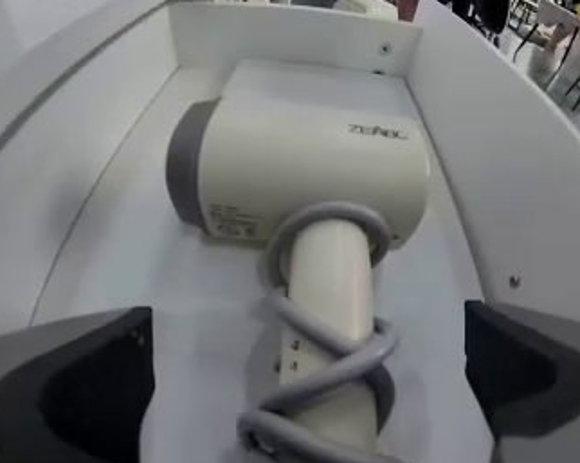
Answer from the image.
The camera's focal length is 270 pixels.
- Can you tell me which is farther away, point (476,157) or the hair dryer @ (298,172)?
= point (476,157)
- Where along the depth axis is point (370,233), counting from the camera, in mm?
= 113
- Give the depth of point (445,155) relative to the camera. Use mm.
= 199
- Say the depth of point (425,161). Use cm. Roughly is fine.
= 11
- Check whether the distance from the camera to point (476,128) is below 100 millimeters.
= nope
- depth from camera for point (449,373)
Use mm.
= 126
